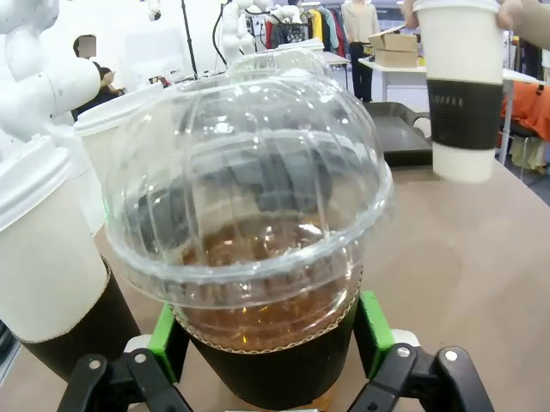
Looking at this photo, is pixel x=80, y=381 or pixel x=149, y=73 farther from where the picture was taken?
pixel x=149, y=73
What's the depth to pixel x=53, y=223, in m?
0.11 m
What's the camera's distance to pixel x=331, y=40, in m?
3.33 m
